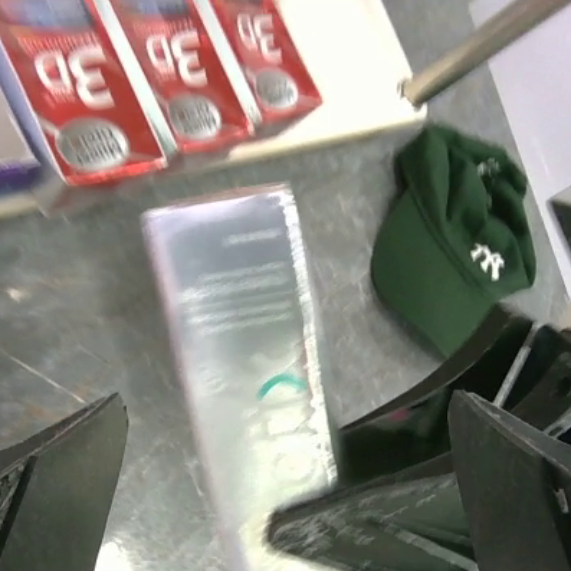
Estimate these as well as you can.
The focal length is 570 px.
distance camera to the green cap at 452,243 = 20 inches
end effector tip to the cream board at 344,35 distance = 16 inches
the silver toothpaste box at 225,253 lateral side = left
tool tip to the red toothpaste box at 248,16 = 11 inches
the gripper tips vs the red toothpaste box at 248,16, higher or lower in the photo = lower
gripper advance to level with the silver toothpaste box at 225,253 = 2 inches
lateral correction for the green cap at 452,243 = right
